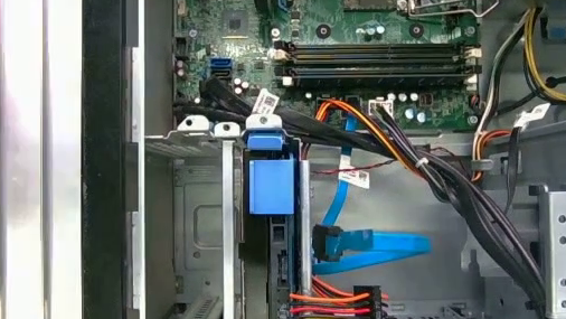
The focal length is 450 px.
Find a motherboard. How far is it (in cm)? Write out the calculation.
Location: (296, 9)
Opposite edges: (176, 15), (478, 15)
Apparent span = 478 - 176 = 302 px
True span ≈ 24.3 cm
Depth = focal length * true span / apparent span = 450 * 24.3 / 302 = 36.2 cm
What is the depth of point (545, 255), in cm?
21.5
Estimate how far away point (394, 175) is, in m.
0.373
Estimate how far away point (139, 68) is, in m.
0.206
